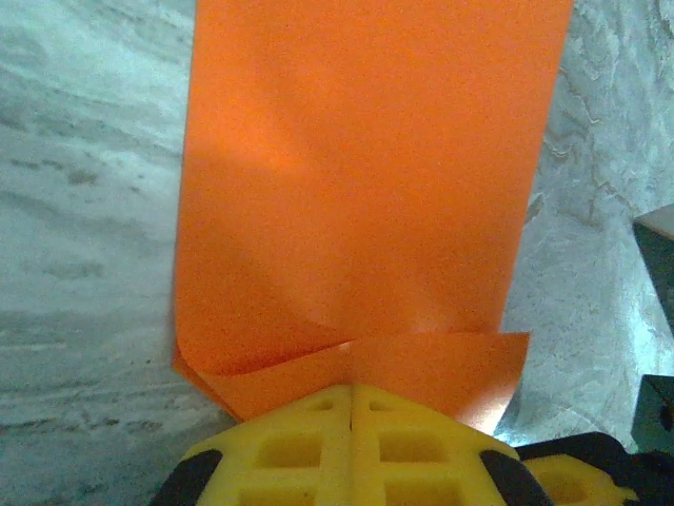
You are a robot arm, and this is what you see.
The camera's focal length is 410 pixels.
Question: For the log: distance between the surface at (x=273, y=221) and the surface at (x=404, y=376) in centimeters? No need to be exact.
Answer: 6 cm.

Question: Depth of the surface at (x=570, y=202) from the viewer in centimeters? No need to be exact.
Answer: 15 cm.

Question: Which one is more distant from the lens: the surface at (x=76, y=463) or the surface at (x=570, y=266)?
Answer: The surface at (x=570, y=266).

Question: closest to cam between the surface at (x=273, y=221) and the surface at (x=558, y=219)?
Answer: The surface at (x=273, y=221).

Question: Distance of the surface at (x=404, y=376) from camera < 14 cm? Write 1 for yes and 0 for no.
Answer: 1

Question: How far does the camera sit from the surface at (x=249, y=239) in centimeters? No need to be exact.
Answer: 7 cm.

